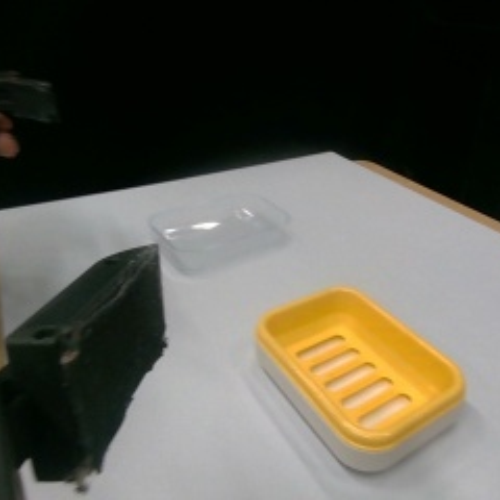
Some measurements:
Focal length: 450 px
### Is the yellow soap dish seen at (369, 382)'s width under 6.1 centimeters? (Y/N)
N.

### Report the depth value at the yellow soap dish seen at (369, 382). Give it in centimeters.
31.1

